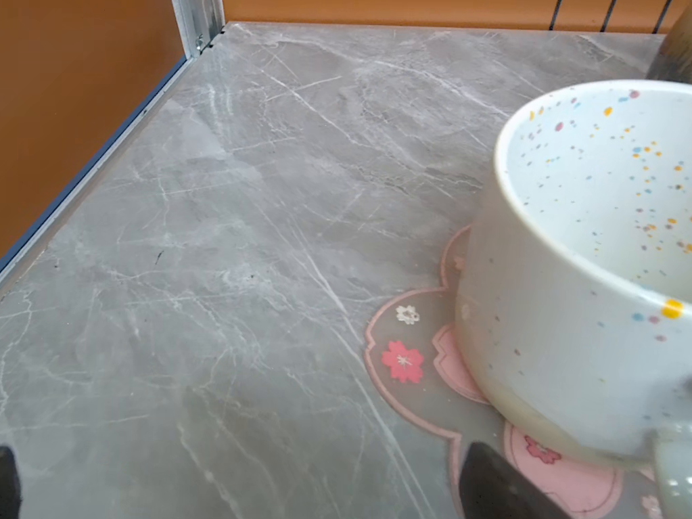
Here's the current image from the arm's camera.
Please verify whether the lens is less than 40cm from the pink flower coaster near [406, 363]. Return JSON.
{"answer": true}
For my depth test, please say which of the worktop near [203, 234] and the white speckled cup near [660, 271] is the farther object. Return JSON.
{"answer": "worktop"}
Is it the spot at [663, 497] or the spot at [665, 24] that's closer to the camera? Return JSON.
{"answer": "spot at [663, 497]"}
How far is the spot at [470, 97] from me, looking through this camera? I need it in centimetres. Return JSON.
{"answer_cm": 34.1}
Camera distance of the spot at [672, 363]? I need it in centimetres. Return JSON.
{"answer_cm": 12.8}
